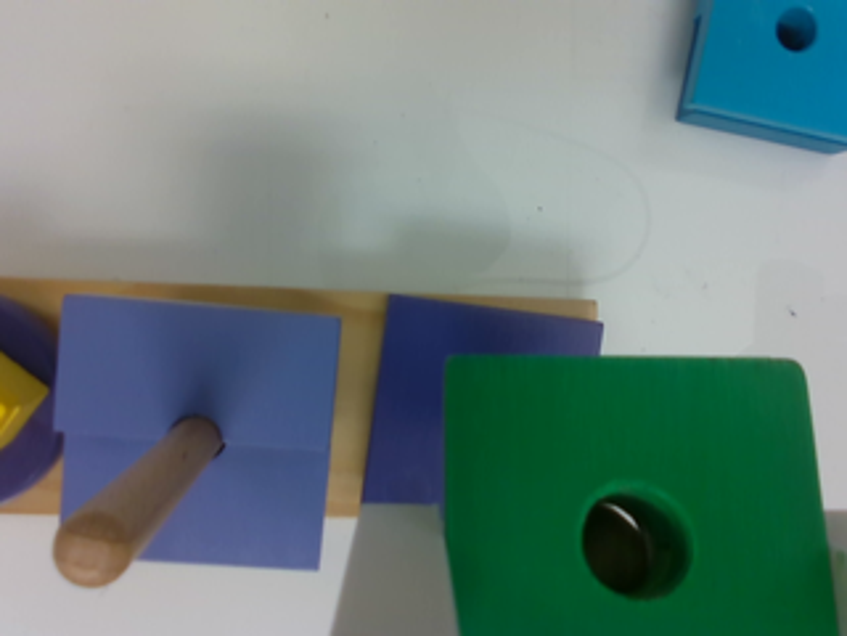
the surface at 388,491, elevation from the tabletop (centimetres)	3.6
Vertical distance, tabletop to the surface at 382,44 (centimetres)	0.0
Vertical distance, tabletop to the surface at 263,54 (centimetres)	0.0
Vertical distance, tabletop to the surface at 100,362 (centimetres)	8.9
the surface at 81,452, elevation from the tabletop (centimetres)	8.4
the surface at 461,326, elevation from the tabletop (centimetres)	3.8
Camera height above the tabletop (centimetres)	32.4
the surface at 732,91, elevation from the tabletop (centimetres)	2.4
